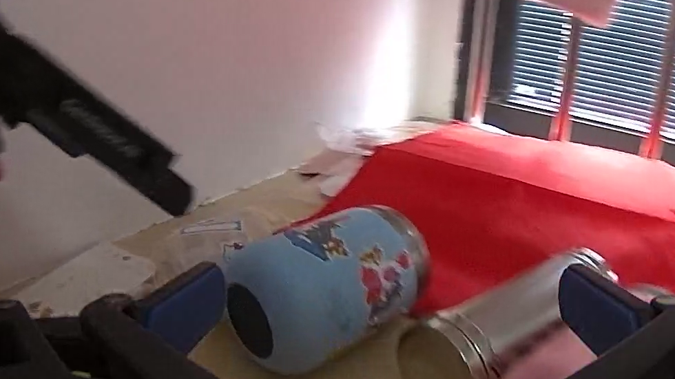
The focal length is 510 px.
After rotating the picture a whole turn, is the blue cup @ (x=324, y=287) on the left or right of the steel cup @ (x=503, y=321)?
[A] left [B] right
A
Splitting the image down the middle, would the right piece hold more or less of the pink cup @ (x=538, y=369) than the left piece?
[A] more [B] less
A
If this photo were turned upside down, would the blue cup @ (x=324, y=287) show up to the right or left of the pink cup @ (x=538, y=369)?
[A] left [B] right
B
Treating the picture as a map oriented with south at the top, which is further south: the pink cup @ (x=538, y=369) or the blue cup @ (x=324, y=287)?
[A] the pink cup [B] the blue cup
B
